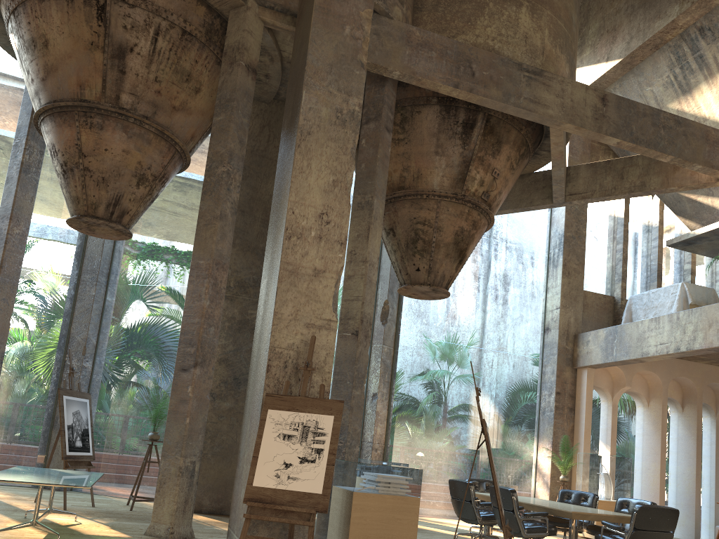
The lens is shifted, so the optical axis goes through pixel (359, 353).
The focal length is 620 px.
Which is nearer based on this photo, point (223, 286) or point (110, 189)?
point (223, 286)

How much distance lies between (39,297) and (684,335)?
3573cm

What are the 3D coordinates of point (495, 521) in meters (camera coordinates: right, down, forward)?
(1.85, 2.30, 8.40)

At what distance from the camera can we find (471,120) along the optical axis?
28.3 feet

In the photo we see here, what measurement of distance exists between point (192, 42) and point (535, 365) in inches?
1989

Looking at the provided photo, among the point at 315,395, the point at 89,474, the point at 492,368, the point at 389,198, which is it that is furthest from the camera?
the point at 492,368

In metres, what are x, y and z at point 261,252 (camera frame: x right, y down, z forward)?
(-1.49, -1.53, 9.37)

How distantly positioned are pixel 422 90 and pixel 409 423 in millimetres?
44029

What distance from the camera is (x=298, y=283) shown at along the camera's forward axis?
5826 mm

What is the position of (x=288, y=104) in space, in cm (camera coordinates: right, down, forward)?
(-78, -276, 686)

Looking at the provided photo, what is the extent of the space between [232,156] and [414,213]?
2909 millimetres

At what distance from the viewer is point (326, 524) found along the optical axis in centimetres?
719

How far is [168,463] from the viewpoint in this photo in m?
6.72

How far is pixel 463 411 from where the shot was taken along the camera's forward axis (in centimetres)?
5387

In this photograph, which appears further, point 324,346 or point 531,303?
point 531,303

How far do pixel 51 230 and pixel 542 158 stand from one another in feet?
128

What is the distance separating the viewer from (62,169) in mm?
7805

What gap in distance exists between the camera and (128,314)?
5404 centimetres

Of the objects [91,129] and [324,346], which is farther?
[91,129]

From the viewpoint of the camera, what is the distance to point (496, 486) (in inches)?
216

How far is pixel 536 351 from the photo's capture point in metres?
56.7

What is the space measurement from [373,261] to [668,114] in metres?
4.90

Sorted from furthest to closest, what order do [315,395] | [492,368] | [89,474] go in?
[492,368], [89,474], [315,395]
